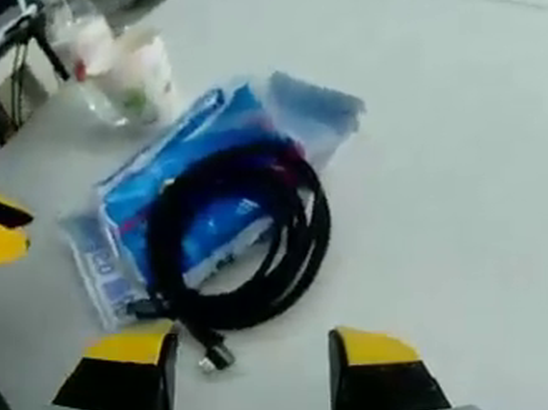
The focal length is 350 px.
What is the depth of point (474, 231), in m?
0.160
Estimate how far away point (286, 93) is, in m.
0.263
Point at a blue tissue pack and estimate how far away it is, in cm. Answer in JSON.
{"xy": [239, 115], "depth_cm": 23.2}
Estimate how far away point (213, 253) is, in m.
0.199
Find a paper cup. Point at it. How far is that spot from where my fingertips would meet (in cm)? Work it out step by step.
Where the fingertips would meet: pixel (272, 305), depth ≈ 12.8 cm
Paper cup: pixel (137, 82), depth ≈ 28.4 cm
Forward = object depth - fingertip depth = 28.4 - 12.8 = 15.6 cm
Right of the fingertips ≈ -10.2 cm
Down from the fingertips ≈ -12.3 cm
Distance = √(forward² + right² + down²) = √(15.6² + (-10.2)² + (-12.3)²) = 22.3 cm
